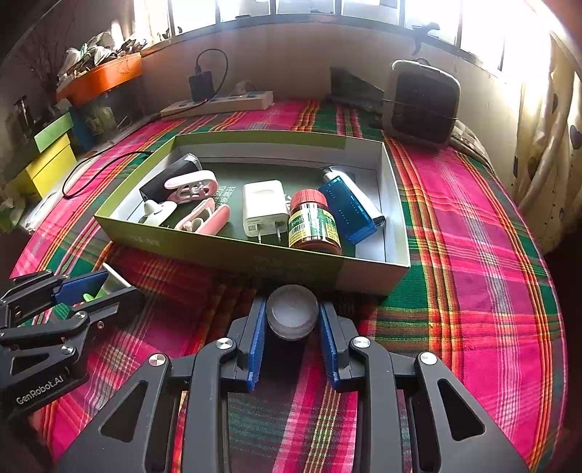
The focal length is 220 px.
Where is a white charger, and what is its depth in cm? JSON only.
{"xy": [265, 214], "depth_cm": 14.9}
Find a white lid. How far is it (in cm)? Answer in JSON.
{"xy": [291, 306], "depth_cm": 10.9}
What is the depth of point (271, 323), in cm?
10.4
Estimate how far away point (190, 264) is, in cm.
14.9
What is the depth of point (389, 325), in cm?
12.0
